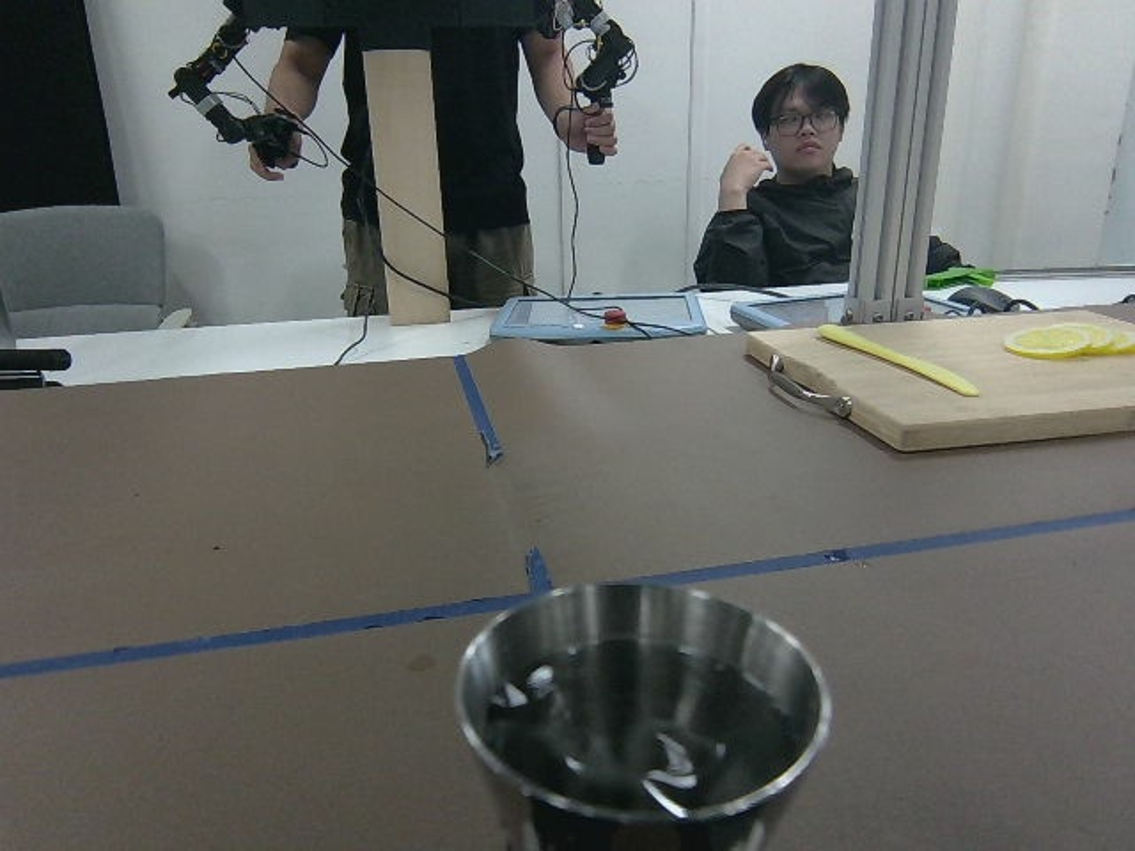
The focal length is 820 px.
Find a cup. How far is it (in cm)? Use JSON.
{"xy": [635, 717], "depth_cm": 22.2}
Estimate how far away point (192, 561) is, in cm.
38.6
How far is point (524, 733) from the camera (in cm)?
21.1
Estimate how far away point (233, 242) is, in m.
2.415
